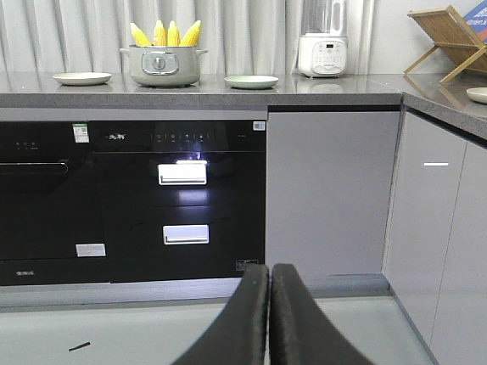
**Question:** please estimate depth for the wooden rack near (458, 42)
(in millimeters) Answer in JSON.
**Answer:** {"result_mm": 1693}

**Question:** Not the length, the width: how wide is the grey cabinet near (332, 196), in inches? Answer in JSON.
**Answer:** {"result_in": 18.1}

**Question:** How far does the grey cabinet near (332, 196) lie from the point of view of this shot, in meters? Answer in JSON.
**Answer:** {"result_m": 1.568}

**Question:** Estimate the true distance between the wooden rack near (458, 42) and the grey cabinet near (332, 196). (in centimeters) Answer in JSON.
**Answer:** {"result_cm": 80.8}

